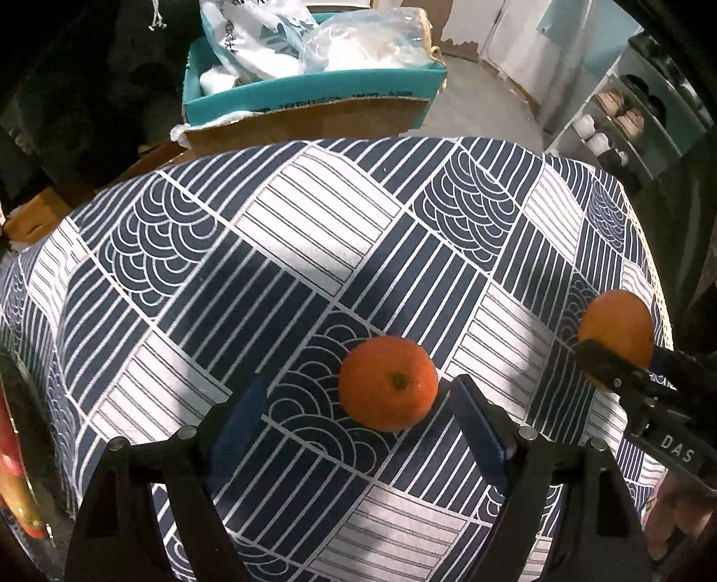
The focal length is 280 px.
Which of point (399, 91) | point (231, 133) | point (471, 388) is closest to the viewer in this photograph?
point (471, 388)

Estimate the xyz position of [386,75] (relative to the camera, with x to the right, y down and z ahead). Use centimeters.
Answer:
(3.7, -28.0, 25.3)

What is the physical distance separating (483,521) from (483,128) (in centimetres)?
110.3

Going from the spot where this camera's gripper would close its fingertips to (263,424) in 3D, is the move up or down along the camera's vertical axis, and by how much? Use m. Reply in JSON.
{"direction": "down", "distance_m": 0.028}

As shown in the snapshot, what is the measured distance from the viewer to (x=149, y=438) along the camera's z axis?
10.1 centimetres

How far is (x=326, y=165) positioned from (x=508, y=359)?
0.167 metres

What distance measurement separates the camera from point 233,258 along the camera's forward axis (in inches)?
5.52

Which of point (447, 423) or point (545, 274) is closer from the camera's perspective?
point (447, 423)

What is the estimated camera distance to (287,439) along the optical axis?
0.409 feet

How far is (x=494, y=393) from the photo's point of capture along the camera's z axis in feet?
0.491

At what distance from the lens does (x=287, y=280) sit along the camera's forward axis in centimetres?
14.6

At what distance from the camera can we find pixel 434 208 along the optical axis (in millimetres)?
166

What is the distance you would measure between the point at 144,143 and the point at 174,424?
0.689 m

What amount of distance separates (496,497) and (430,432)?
0.074 m

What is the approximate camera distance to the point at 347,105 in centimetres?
28.5

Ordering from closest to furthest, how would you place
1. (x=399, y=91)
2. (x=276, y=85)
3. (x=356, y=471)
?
(x=356, y=471), (x=276, y=85), (x=399, y=91)

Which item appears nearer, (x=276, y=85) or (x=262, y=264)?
(x=262, y=264)

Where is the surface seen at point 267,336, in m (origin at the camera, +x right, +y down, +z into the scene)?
(-0.046, 0.018, 0.137)

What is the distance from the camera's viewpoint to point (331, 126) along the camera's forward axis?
0.314 meters

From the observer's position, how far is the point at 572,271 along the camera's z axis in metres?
0.184

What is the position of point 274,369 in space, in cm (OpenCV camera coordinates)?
(-4.2, 3.5, 13.3)

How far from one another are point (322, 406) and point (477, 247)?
0.139 meters

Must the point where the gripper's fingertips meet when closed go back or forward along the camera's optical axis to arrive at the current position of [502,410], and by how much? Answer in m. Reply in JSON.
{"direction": "back", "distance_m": 0.048}

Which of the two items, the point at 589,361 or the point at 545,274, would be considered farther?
the point at 545,274

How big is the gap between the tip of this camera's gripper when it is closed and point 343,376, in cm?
1.8

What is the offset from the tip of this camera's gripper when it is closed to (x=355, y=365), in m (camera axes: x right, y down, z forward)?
(0.000, -0.009, -0.020)

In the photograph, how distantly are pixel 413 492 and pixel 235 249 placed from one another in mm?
170
